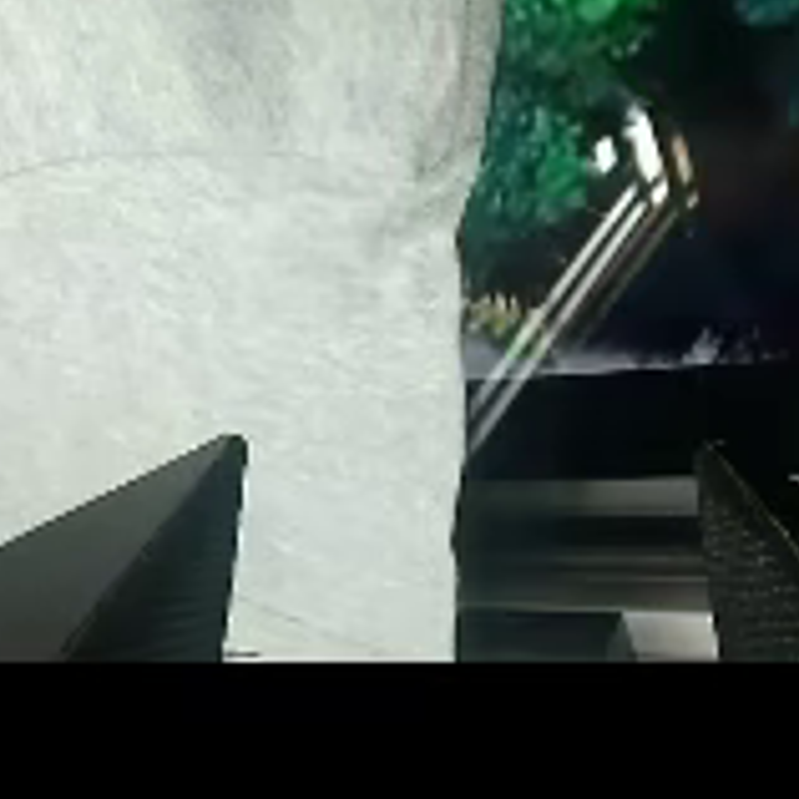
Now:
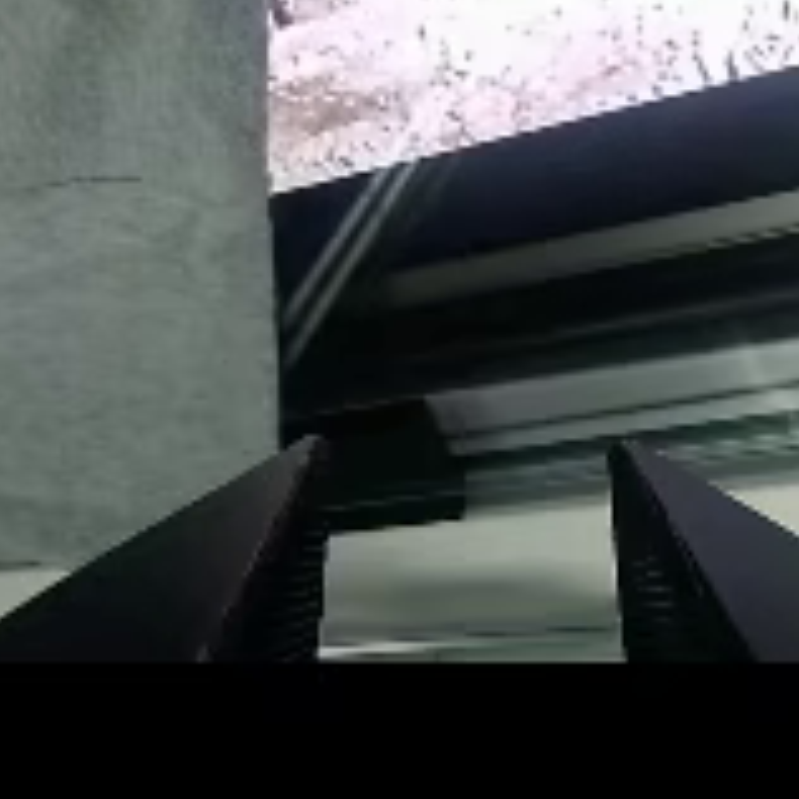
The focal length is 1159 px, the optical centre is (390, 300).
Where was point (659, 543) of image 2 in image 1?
on the gripper
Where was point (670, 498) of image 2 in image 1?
on the gripper
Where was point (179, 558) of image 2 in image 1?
on the gripper
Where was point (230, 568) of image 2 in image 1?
on the gripper
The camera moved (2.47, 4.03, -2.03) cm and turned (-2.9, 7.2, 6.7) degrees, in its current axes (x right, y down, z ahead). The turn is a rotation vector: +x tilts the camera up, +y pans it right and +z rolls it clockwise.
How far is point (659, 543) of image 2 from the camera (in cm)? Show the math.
Same point in image 1: it moves with the camera, so can't triangulate
Depth: about 14.3 cm
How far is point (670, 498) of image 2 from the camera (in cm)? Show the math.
Same point in image 1: it moves with the camera, so can't triangulate
Depth: about 14.1 cm
